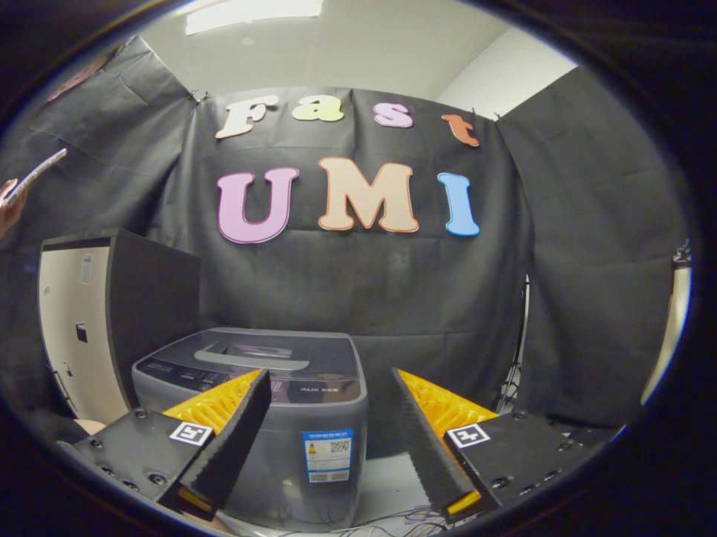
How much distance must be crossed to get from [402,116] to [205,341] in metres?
1.193

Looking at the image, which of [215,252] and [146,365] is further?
[215,252]

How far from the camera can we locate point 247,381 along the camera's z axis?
116 mm

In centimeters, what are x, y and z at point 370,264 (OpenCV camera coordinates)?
(3.7, -1.5, 76.5)

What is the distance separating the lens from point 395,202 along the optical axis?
2.593 ft

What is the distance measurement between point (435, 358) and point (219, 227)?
0.908 m

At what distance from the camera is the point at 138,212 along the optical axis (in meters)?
0.592

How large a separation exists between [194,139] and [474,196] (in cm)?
122.2

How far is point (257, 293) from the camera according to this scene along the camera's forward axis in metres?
0.730

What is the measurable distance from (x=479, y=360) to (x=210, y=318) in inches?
39.95

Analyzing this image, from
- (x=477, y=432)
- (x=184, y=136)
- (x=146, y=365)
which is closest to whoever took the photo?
(x=477, y=432)

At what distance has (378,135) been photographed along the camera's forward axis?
84.3 centimetres

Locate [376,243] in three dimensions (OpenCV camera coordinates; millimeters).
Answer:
(56, -91, 773)

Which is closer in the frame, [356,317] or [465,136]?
[356,317]

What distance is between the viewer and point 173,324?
39.5 cm

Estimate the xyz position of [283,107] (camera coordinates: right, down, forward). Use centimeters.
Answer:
(-31.3, -84.3, 82.9)

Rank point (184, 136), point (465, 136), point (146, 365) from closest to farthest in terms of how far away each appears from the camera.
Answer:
point (146, 365) → point (184, 136) → point (465, 136)

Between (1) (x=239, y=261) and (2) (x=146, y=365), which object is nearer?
(2) (x=146, y=365)

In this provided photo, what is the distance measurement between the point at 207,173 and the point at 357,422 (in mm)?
1011

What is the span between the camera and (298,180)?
75.8cm

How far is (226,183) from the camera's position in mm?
746

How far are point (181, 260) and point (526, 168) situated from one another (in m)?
1.412

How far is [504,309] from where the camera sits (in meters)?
0.848
